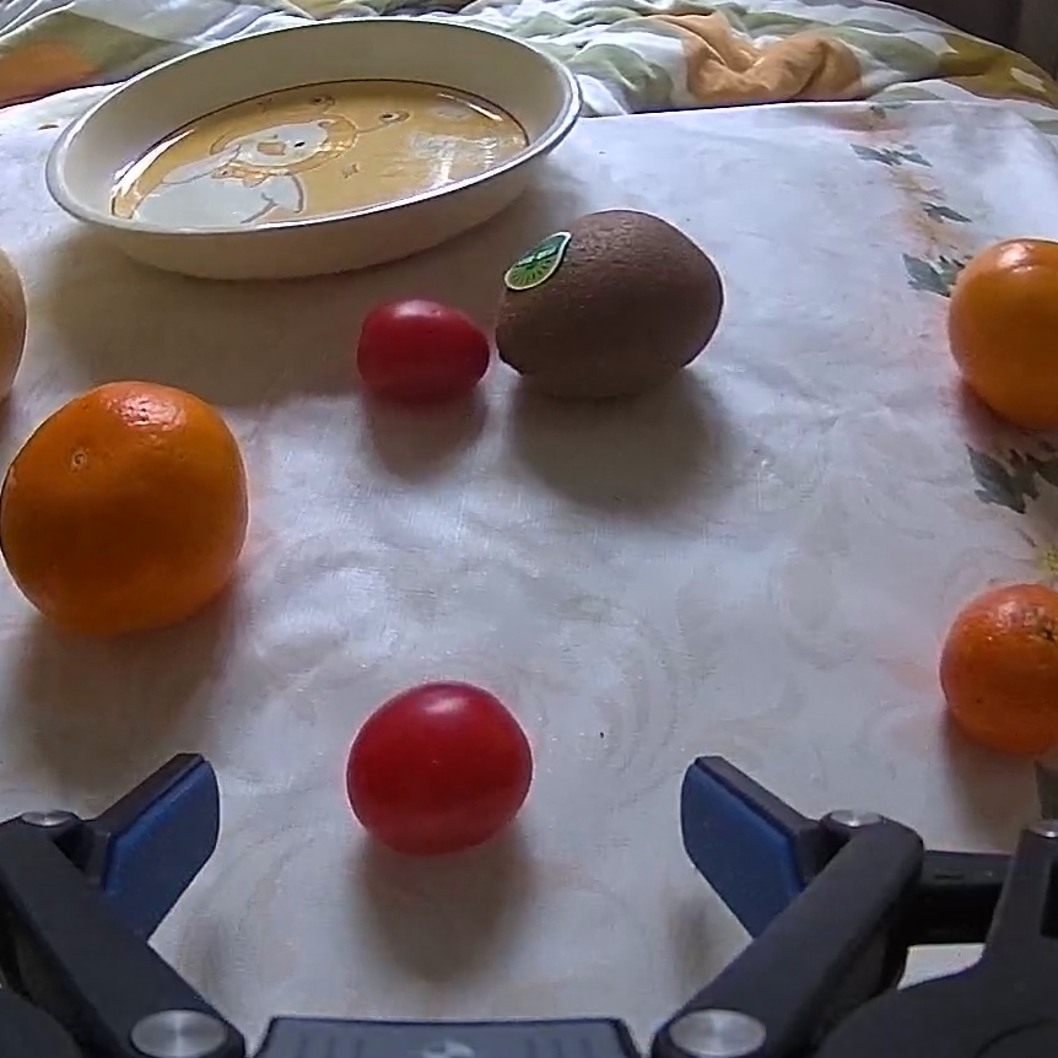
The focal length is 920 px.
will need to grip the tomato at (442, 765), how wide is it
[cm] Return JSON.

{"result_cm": 3.2}

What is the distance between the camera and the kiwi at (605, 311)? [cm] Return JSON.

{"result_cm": 21.2}

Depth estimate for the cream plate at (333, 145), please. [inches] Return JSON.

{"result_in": 13.0}

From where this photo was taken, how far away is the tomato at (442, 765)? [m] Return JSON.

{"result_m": 0.151}

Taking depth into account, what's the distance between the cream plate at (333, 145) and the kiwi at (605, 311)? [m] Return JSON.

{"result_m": 0.176}

